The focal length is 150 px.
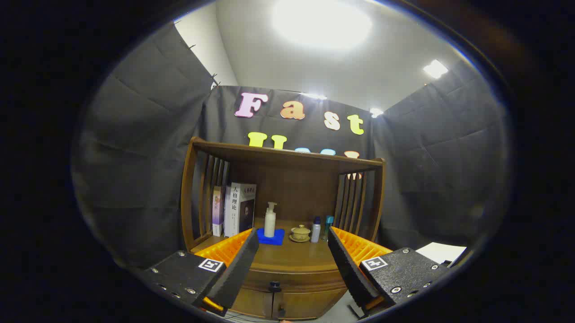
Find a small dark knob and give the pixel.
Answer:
(274, 285)

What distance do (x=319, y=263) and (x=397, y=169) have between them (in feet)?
3.52

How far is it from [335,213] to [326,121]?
37.56 inches

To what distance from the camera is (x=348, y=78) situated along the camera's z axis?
1.72 metres

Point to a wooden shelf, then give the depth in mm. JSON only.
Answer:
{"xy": [287, 154], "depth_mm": 359}

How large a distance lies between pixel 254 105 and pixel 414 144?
4.611ft

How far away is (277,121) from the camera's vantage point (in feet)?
3.78

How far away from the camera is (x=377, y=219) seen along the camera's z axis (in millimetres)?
335

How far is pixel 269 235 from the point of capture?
0.54 meters

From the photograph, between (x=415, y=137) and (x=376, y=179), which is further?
(x=415, y=137)

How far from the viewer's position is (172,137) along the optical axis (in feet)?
2.48

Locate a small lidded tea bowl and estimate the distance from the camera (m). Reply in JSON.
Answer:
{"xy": [300, 233], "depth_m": 0.532}

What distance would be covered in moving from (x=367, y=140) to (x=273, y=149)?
1267 millimetres

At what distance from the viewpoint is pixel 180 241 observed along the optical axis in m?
0.66

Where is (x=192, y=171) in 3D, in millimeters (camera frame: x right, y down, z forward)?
(-269, 13, 331)

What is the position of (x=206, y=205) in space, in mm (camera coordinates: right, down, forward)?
(-295, 152, 433)

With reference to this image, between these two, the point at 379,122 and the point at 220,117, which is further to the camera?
the point at 379,122

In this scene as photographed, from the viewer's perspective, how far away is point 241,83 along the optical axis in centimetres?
209.0

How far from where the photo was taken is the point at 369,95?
6.247 feet

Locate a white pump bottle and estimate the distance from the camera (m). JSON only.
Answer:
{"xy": [270, 220], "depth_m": 0.549}

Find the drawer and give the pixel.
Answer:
[296,279]

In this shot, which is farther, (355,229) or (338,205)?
(338,205)
